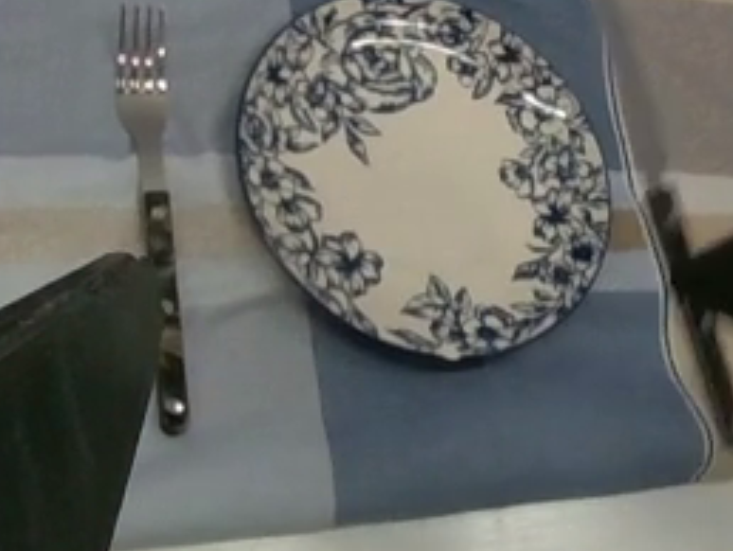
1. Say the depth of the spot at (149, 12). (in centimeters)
In this image, the depth of the spot at (149, 12) is roughly 57.9 cm.
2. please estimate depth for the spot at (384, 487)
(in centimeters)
Looking through the camera, the spot at (384, 487) is about 53.8 cm away.
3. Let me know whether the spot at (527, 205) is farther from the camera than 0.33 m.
Yes.
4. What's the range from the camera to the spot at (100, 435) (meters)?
The distance from the camera to the spot at (100, 435) is 0.138 m.
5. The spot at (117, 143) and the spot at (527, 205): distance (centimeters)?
Measured point to point, the spot at (117, 143) and the spot at (527, 205) are 22.1 cm apart.
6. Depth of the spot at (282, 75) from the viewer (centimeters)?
The camera is separated from the spot at (282, 75) by 58.7 cm.
